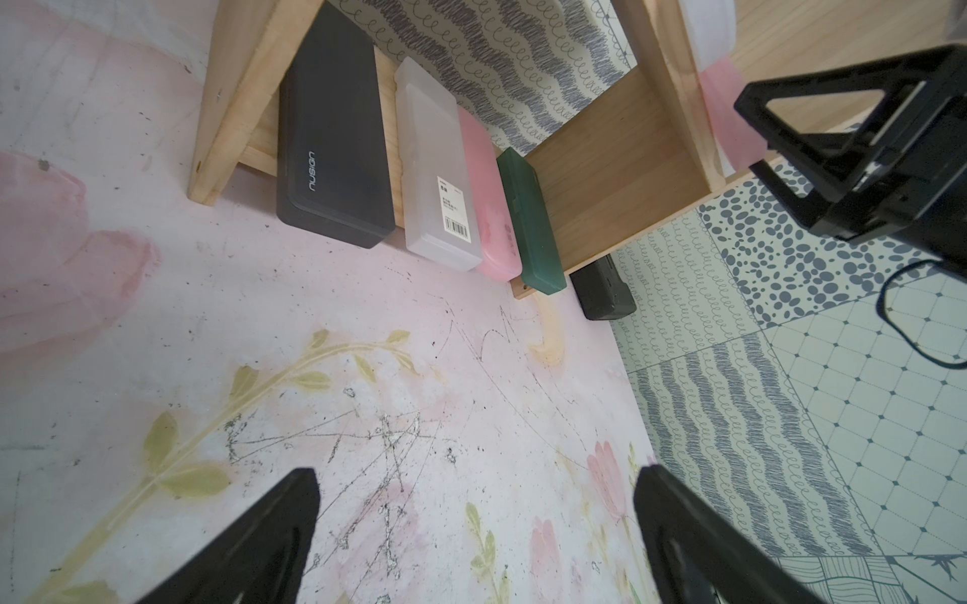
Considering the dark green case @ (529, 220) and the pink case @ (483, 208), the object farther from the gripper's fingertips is the dark green case.
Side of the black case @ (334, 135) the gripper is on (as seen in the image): right
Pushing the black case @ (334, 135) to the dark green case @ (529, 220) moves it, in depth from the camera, farther
